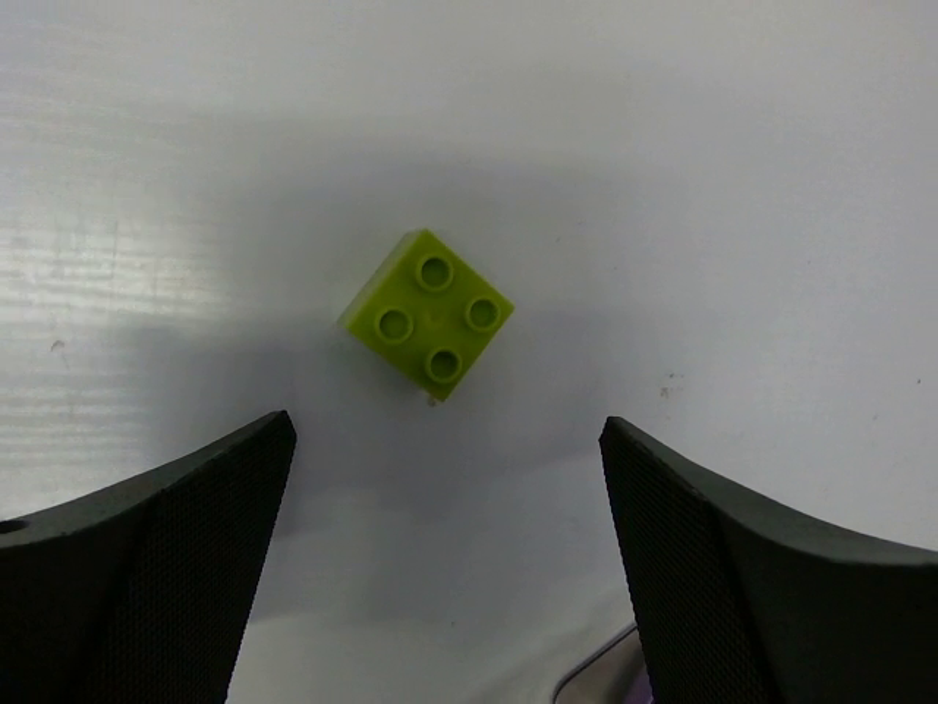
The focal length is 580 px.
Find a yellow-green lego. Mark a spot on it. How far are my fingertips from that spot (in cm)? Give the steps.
Where the fingertips would meet: at (444, 423), depth: about 14.9 cm
Yellow-green lego: at (428, 314), depth: about 13.9 cm
Ahead = object depth - fingertip depth = 13.9 - 14.9 = -1.0 cm
Right of the fingertips: about -0.3 cm
Down from the fingertips: about -2.8 cm
Total distance = sqrt(ahead^2 + right^2 + down^2) = sqrt((-1.0)^2 + (-0.3)^2 + (-2.8)^2) = 3.0 cm
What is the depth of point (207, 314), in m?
0.139
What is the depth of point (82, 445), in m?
0.135
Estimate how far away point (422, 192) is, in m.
0.152
